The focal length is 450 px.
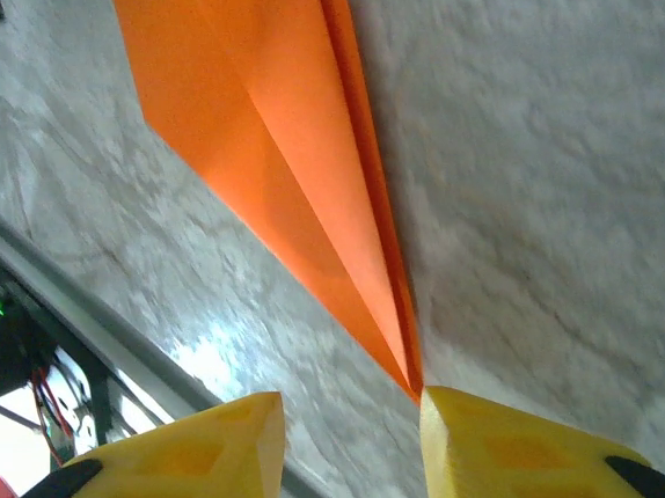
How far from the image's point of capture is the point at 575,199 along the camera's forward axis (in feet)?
0.264

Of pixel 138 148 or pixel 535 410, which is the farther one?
pixel 138 148

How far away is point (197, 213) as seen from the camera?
0.522 ft

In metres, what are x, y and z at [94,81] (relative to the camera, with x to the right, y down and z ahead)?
(-0.094, -0.066, 0.178)

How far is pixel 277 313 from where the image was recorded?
146mm

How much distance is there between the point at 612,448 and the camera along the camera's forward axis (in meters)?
0.064

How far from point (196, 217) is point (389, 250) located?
0.266ft

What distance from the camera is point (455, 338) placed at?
0.106 m

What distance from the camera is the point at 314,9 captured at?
101mm

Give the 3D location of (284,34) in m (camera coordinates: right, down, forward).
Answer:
(-0.012, -0.052, 0.109)

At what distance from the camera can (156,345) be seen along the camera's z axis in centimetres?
21.0

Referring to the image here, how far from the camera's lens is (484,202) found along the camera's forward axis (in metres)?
0.092

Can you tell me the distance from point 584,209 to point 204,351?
15.0 cm

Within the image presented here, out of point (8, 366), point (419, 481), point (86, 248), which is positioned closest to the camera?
point (419, 481)

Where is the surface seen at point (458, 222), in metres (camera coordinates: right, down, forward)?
(0.027, -0.006, 0.097)

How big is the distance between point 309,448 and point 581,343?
102 millimetres

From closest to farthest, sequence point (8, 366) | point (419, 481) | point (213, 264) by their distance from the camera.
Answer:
point (419, 481) → point (213, 264) → point (8, 366)

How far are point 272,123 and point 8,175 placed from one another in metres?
0.236

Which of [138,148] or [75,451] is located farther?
[75,451]

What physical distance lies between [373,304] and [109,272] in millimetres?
158

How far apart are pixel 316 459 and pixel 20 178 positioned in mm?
233

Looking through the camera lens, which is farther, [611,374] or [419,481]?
[419,481]

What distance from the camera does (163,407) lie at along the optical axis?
0.747 ft
